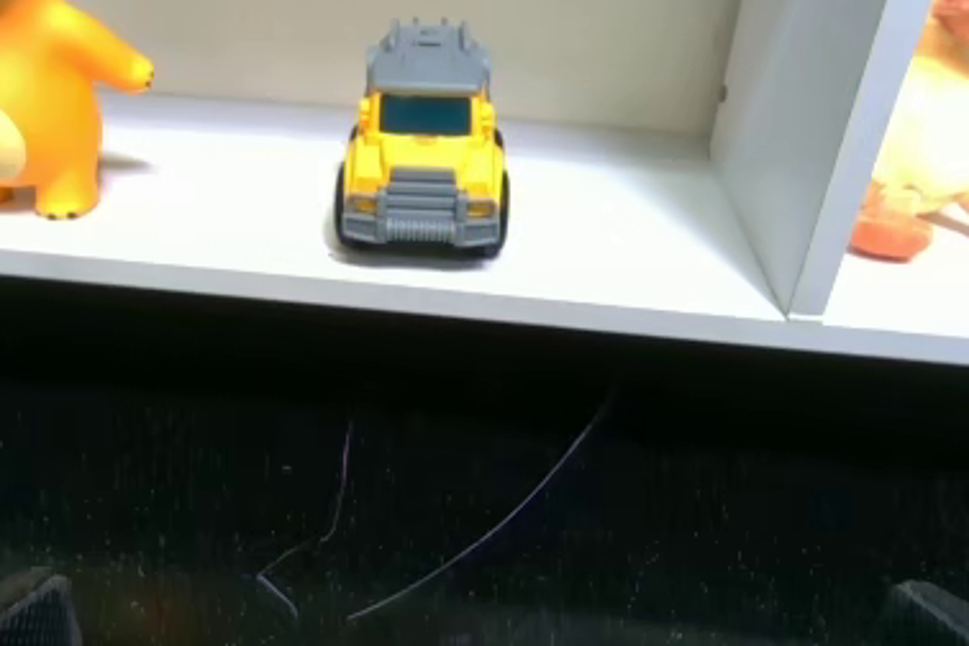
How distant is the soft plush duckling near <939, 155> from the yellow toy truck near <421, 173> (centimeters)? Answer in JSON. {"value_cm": 21.4}
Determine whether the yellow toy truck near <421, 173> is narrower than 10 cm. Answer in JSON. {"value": true}
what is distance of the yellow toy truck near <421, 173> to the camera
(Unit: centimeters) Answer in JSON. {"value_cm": 28.6}
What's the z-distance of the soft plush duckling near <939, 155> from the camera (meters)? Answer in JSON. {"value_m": 0.332}
